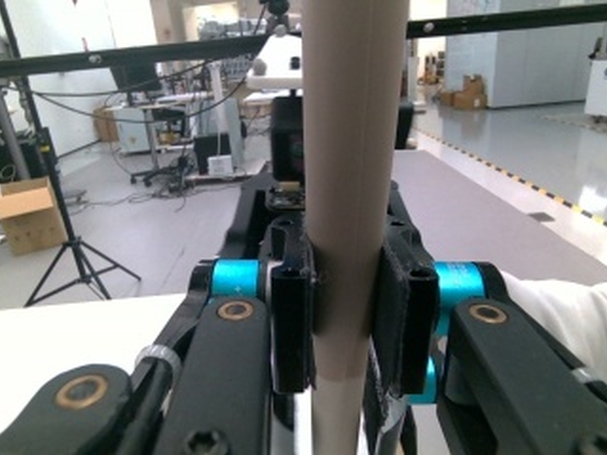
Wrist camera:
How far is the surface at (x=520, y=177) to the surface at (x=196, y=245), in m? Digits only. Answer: 2.47
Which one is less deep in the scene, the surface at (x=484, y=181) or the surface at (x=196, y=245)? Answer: surface at (x=196, y=245)
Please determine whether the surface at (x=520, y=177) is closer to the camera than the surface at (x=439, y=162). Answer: Yes
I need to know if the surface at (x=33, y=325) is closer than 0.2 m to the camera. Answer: No
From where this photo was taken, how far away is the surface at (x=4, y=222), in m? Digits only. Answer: 2.23
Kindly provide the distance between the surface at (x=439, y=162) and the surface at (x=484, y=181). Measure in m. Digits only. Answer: 0.66
